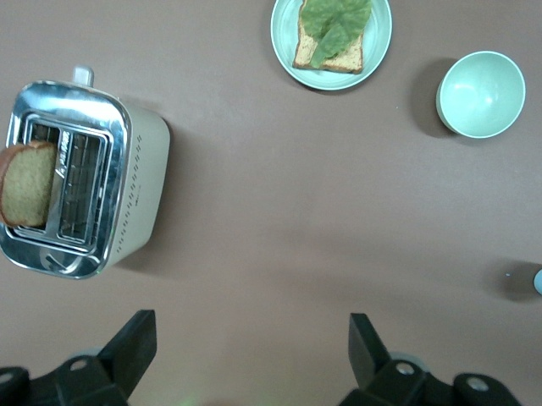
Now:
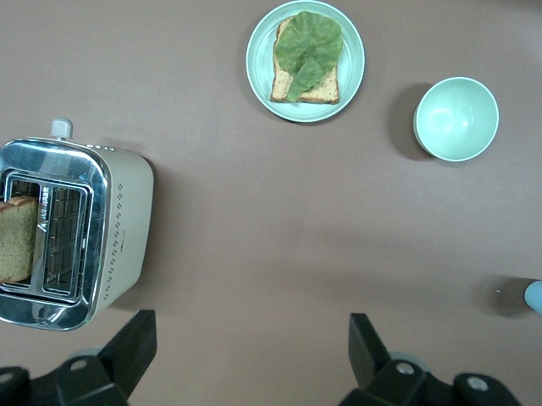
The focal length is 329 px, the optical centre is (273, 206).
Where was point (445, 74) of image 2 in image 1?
[473, 47]
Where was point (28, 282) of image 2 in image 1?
[43, 227]
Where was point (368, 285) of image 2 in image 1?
[378, 260]
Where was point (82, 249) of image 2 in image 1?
[99, 197]
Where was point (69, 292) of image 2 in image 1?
[84, 240]
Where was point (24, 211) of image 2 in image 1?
[43, 156]
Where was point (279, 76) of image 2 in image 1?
[304, 41]
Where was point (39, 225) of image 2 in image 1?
[57, 170]
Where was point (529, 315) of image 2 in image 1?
[537, 300]
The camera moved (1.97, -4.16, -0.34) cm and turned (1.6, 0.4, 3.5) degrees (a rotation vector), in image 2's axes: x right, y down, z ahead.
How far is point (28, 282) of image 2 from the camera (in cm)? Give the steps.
In image 1: (43, 227)
Lens distortion: small
Without the rotation = (43, 227) rotated by (-1.6, -0.4, -3.5) degrees = (41, 251)
Shift in y = 251 − 282 = -31 px
Pixels from centre = 251 − 206 = 45 px
Depth = (focal length × move down − pixels from centre × move ahead) ÷ shift = (329 × (-4.16) − 45 × (-0.34)) ÷ (-31) = (-1368.64 − (-15.3)) ÷ (-31) = -1353.34 ÷ (-31) = 43.7 cm
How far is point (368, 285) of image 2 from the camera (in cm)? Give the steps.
In image 1: (378, 260)
Lens distortion: small
Without the rotation = (378, 260) rotated by (-1.6, -0.4, -3.5) degrees = (379, 263)
Shift in y = 263 − 285 = -22 px
Pixels from centre = 263 − 206 = 57 px
Depth = (focal length × move down − pixels from centre × move ahead) ÷ shift = (329 × (-4.16) − 57 × (-0.34)) ÷ (-22) = (-1368.64 − (-19.38)) ÷ (-22) = -1349.26 ÷ (-22) = 61.3 cm
